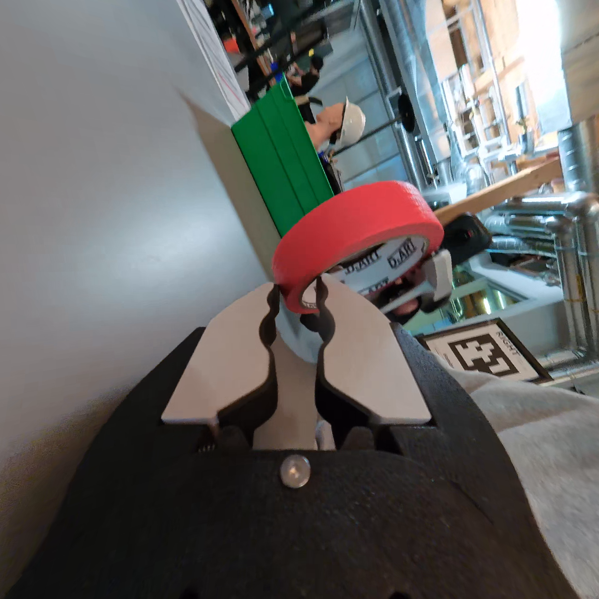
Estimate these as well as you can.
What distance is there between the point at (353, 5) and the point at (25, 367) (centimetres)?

~162.2cm

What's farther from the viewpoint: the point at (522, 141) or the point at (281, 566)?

the point at (522, 141)

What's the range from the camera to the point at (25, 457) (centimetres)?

~6.8cm

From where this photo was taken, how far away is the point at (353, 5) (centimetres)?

~105.6cm

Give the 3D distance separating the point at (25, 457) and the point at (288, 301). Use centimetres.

~10.6cm

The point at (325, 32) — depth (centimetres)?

~112.3cm

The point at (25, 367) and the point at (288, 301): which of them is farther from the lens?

the point at (288, 301)

